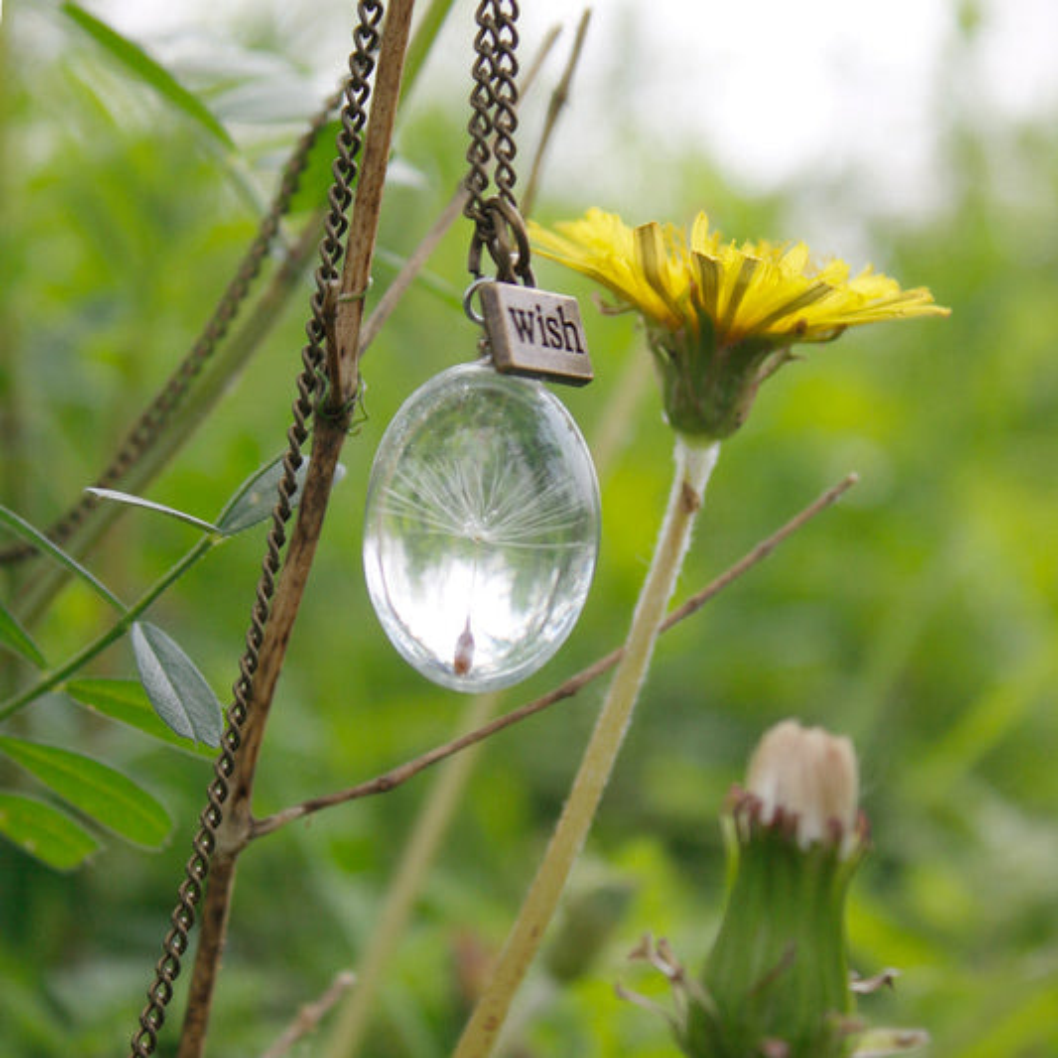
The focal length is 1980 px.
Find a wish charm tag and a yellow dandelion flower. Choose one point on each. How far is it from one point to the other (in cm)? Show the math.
Wish charm tag: at (534, 334), depth ~ 15.1 cm
Yellow dandelion flower: at (723, 304), depth ~ 15.6 cm
Gap in the image plane ~ 1.5 cm
Depth gap = 15.6 - 15.1 = 0.5 cm
Total distance = sqrt(gap in the image plane**2 + depth gap**2) = sqrt(1.5**2 + 0.5**2) = 1.6 cm
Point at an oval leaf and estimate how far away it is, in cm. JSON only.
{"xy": [128, 709], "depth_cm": 15.4}
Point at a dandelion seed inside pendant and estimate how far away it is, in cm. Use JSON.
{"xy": [479, 527], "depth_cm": 15.0}
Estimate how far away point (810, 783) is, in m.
0.17
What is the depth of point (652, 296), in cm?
15.8
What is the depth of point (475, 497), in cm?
15.1
